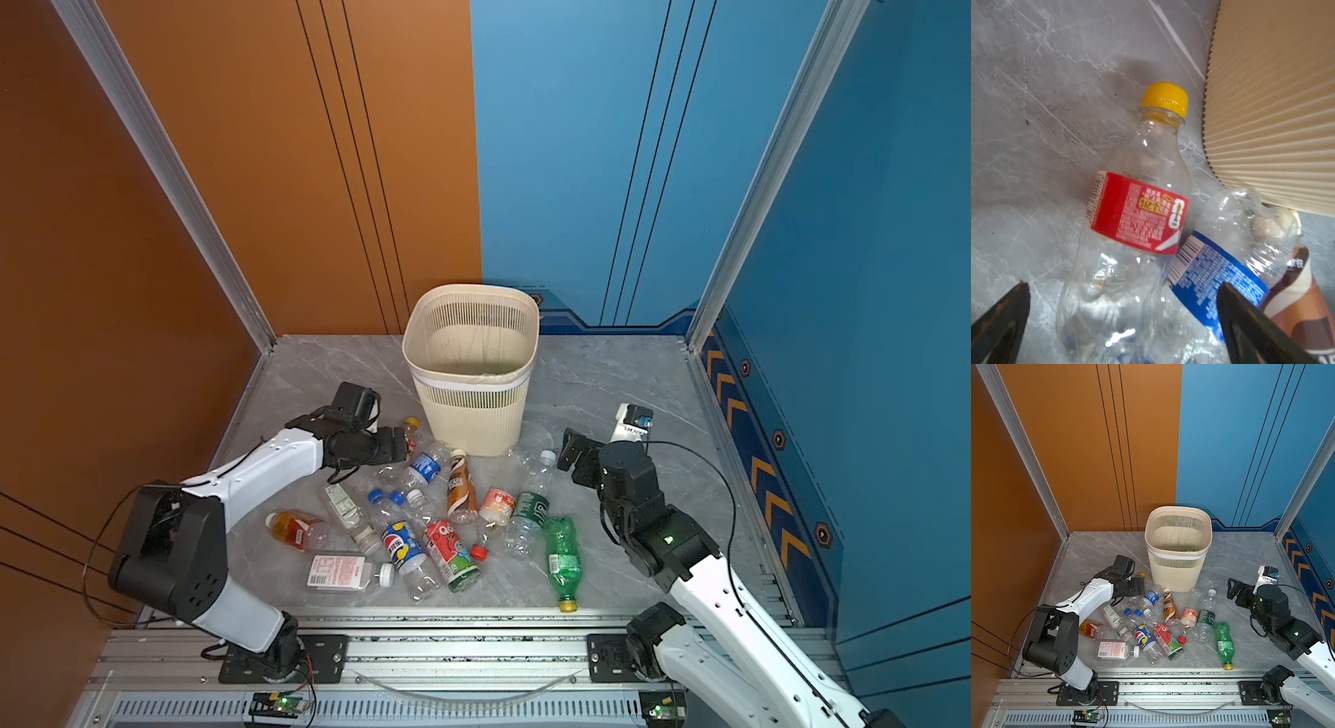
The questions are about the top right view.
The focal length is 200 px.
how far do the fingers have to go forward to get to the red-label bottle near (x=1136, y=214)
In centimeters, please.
Approx. 2.6 cm.
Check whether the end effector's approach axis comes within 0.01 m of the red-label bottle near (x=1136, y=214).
no
